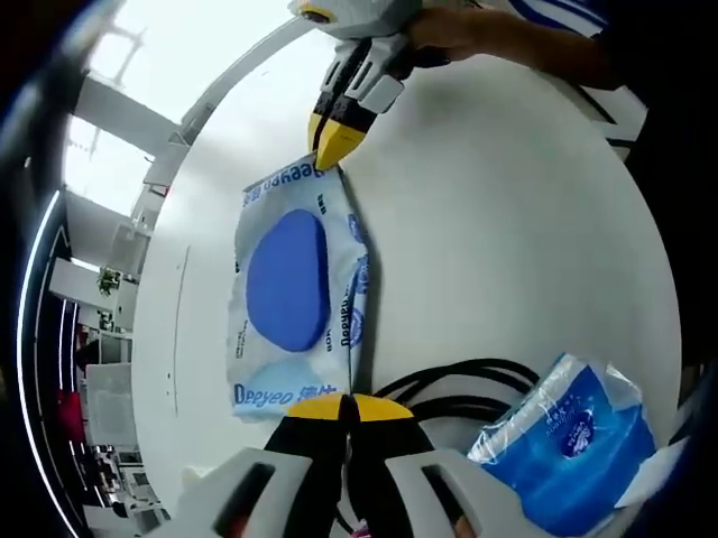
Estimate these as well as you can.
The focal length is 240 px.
Q: Can you tell me whether pixel (x=196, y=122) or the tabletop near (x=505, y=235) is closer to the camera?
A: the tabletop near (x=505, y=235)
Q: Of pixel (x=208, y=109) and pixel (x=394, y=353), which lies nearer to the camera?
A: pixel (x=394, y=353)
Q: What depth would a depth sensor at the camera report for pixel (x=486, y=251)? Use mm.
A: 122mm
Q: Please report the distance between the lens and pixel (x=229, y=373). Use mm.
A: 178mm
Q: Compare pixel (x=205, y=128) with pixel (x=212, y=280): which one is closer to the camera?
A: pixel (x=212, y=280)
